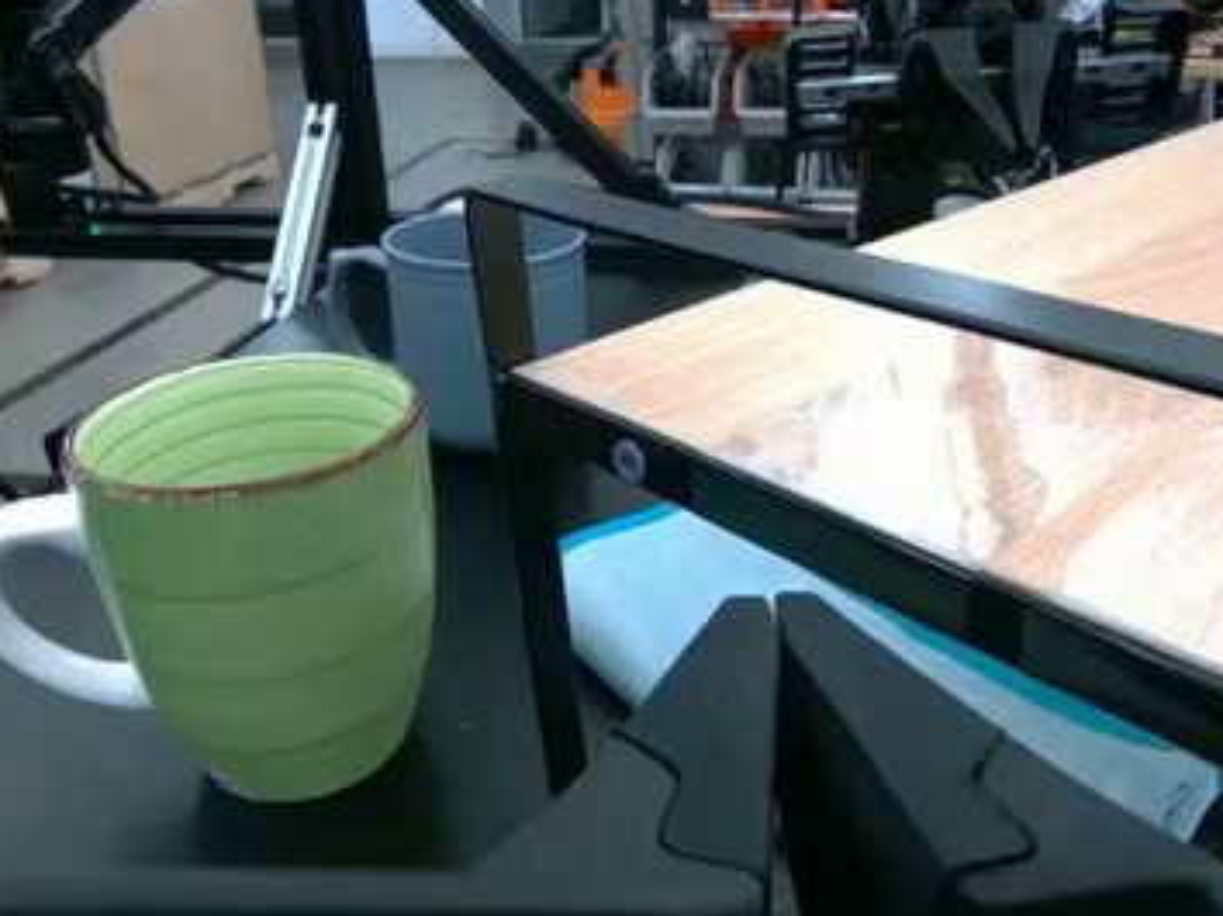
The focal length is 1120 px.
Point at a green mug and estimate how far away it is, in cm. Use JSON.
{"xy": [243, 513], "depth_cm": 25.8}
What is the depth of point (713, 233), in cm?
15.5
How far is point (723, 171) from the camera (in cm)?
227.0
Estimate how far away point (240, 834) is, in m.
0.30
